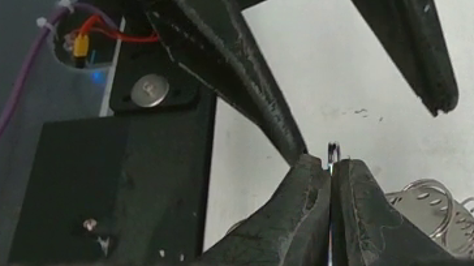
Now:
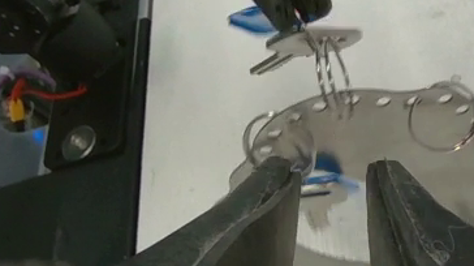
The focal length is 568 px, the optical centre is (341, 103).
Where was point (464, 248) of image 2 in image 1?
on the gripper
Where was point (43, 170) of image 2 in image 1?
[106, 111]
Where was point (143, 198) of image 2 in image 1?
[216, 157]
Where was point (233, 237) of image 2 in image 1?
on the gripper
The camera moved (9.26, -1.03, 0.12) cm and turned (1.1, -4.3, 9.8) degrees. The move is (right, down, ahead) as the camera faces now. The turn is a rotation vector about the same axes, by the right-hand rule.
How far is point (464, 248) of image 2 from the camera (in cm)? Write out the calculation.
Match in image 1: it moves with the camera, so can't triangulate
Estimated depth ≈ 8.6 cm
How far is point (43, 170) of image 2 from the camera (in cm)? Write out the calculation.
Match in image 1: (106, 111)
Lens distortion: small
Without the rotation = (106, 111) rotated by (-1.1, 4.3, -9.8) degrees = (160, 157)
Shift in x = 160 - 43 = 117 px
Pixels from centre = 160 - 341 = -181 px
Depth = (focal length × move right - pixels from centre × move ahead) / shift = (568 × 9.26 - (-181) × 0.12) / 117 = (5259.68 - (-21.72)) / 117 = 5281.4 / 117 = 45.1 cm
